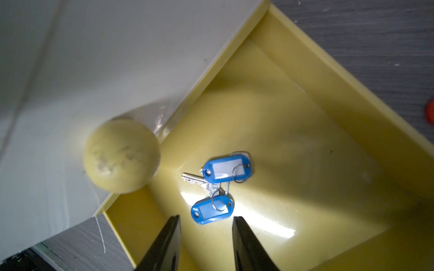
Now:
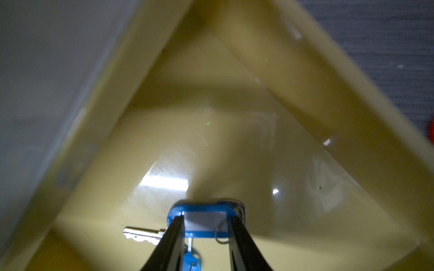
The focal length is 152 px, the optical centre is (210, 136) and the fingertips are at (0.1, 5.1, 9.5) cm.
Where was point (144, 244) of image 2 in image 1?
[194, 186]
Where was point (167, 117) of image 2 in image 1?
[225, 99]
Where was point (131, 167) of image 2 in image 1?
[194, 132]
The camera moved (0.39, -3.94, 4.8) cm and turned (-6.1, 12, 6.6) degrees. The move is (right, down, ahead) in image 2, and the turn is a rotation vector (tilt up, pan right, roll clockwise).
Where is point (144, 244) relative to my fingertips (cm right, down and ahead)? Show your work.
Match in image 1: (194, 186)
Lens distortion: small
Corrected for the turn = (194, 186) rotated by (6.1, -12, -6.6) degrees = (167, 174)
Shift in y = 174 - 244 = -70 px
Pixels from centre = 174 - 136 = 38 px
Depth = (focal length * move down - pixels from centre * move ahead) / shift = (152 * (-3.94) - 38 * 4.8) / (-70) = (-598.88 - 182.4) / (-70) = -781.28 / (-70) = 11.2 cm
Right of the camera: about -4.8 cm
Down from the camera: about 7.4 cm
From the fingertips = (right, down, depth) - fingertips = (-4.8, 7.4, 11.2) - (0.1, 5.1, 9.5) = (-4.9, 2.3, 1.7) cm
Between the fingers? no
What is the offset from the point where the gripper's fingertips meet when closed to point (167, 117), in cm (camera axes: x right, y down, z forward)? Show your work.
Match in image 1: (225, 99)
Lens distortion: small, but non-square pixels can throw off triangulation
Depth by eye: about 9.8 cm
Right of the camera = (x - centre x) * depth / focal length = (167 - 210) * 9.8 / 152 = -2.8 cm
Down from the camera = (y - centre y) * depth / focal length = (117 - 136) * 9.8 / 152 = -1.2 cm
From the fingertips = (right, down, depth) - fingertips = (-2.8, -1.2, 9.8) - (0.1, 5.1, 9.5) = (-2.9, -6.3, 0.3) cm
Between the fingers? no
